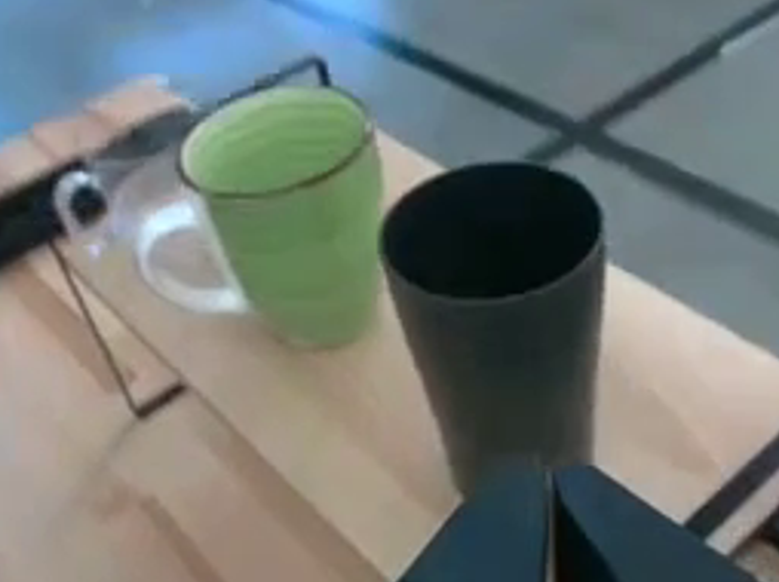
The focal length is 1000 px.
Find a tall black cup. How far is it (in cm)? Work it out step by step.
Position in the image: (492, 237)
Endpoints: (410, 343), (603, 294)
Size in the image = √((603 − 410)² + (343 − 294)²) = 199 px
Real size ≈ 6.8 cm
Depth = focal length × real size ÷ size in the image = 1000 × 6.8 ÷ 199 = 34.2 cm
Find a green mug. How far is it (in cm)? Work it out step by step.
Position in the image: (280, 157)
Endpoints: (256, 312), (264, 89)
Size in the image = √((264 − 256)² + (312 − 89)²) = 223 px
Real size ≈ 10.5 cm
Depth = focal length × real size ÷ size in the image = 1000 × 10.5 ÷ 223 = 47.1 cm
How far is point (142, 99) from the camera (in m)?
0.988
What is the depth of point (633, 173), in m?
2.247
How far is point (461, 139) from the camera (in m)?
2.419
